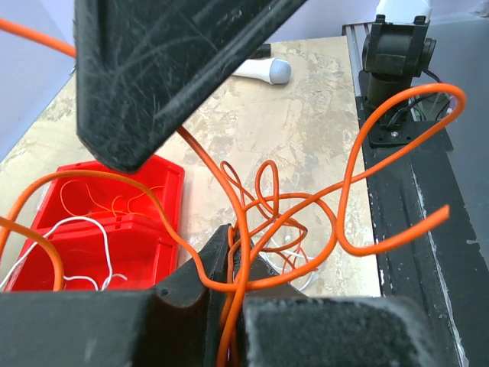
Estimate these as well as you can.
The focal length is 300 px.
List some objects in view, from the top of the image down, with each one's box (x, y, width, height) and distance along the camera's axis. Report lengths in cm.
- red plastic bin: [31, 155, 153, 76]; 47.4 cm
- red plastic bin: [6, 216, 172, 75]; 39.6 cm

